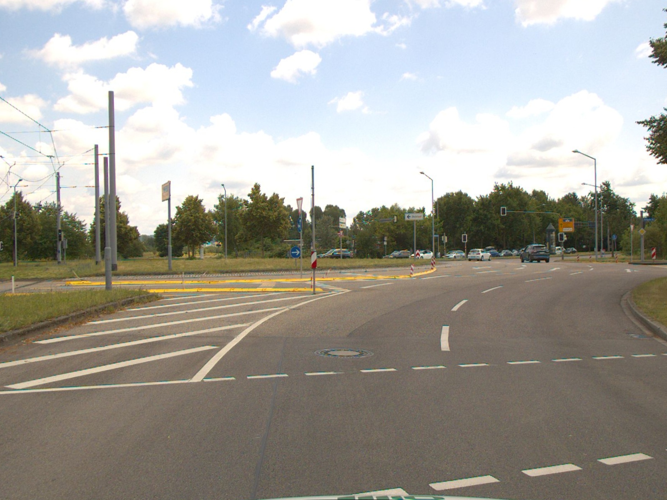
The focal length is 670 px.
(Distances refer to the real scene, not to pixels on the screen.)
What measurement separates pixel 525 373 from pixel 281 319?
21.0 feet

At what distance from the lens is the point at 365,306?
1668 cm

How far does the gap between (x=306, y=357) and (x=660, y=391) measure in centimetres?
435

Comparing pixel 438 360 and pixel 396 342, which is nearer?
pixel 438 360

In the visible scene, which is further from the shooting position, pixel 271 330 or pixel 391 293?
pixel 391 293

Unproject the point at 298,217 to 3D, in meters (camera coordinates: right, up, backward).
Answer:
(-1.41, 1.27, -27.41)

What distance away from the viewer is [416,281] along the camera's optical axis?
26210 millimetres

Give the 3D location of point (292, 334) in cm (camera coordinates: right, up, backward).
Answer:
(-69, -138, -1152)

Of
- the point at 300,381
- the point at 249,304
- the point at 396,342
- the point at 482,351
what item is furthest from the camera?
the point at 249,304

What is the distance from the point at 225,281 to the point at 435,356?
57.1ft

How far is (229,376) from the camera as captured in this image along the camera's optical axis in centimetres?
790

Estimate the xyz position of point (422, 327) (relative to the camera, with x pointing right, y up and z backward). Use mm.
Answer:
(1669, -1386, -12525)

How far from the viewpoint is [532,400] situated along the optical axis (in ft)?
21.8

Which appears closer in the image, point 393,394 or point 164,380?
point 393,394

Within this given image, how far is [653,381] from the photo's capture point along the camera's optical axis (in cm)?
776

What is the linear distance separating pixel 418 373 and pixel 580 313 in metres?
8.50

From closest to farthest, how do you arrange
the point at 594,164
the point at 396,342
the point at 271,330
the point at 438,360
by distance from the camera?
the point at 438,360 < the point at 396,342 < the point at 271,330 < the point at 594,164

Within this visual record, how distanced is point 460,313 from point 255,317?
15.3 ft

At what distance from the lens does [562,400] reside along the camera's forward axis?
22.4 feet

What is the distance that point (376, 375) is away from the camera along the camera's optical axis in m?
8.00

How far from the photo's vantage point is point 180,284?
25.0 metres

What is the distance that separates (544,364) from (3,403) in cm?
638

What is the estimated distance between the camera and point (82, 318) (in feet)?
42.5
